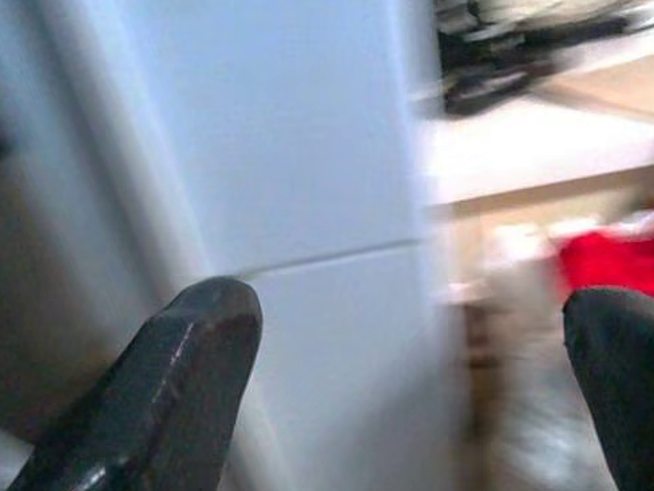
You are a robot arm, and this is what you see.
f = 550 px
I'd like the distance from the camera to point (222, 32). Reply in plain English.
Its depth is about 9.1 inches.
Say which is nearer to the lens: point (286, 380) or point (617, 125). Reply in plain English.
The closer one is point (286, 380).
For point (638, 31) and point (534, 206), which is farther from the camera? Reply in plain English.
It would be point (638, 31).
Estimate the real-world distance between point (638, 31) and point (191, 365). Reply in plain English.
Best guess: 37.0 inches.
Estimate the distance from the camera to point (375, 312). Reply in plain English.
The depth is 12.0 inches.
the depth at point (191, 365)? Reply in plain English.
Maybe 2.8 inches.
